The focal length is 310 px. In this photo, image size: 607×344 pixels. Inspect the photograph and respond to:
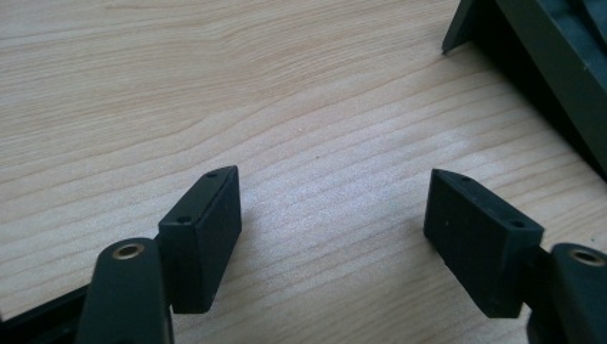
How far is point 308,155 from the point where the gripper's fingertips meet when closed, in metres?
0.019

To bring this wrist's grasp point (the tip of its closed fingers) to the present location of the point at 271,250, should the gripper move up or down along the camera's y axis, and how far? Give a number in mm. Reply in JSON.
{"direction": "down", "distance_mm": 19}

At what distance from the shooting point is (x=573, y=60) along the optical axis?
0.107m

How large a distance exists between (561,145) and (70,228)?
0.191 meters

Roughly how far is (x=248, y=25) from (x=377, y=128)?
89mm

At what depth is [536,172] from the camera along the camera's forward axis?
0.120 m

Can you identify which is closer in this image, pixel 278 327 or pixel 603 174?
pixel 278 327

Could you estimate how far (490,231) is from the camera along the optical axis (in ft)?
0.221

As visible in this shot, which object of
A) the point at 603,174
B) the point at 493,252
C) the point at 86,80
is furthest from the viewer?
the point at 86,80

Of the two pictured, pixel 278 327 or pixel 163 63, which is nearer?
pixel 278 327

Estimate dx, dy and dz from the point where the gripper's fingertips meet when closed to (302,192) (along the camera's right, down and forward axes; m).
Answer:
(-0.010, 0.000, 0.002)

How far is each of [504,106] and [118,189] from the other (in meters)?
0.163

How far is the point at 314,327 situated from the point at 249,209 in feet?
0.146

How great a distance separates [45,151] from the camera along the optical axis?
0.405ft

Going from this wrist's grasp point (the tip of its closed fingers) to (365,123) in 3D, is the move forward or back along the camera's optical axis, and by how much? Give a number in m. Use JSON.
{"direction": "forward", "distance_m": 0.018}

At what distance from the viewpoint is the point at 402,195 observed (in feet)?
0.379

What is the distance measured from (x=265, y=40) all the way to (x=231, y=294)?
0.393ft

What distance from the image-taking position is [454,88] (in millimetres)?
142

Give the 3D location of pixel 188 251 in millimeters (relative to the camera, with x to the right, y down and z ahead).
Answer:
(-24, 17, 65)

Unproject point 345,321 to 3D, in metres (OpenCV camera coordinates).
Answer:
(0.013, 0.046, 0.095)

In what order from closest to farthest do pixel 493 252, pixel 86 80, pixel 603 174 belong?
pixel 493 252 → pixel 603 174 → pixel 86 80

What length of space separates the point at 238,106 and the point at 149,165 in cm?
4.3

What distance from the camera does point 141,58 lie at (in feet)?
0.490

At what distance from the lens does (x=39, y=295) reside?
9.8 cm

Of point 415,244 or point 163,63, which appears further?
point 163,63

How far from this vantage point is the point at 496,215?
6.7 cm

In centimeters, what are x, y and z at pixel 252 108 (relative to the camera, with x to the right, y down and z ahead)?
(-2.2, -2.8, 13.5)
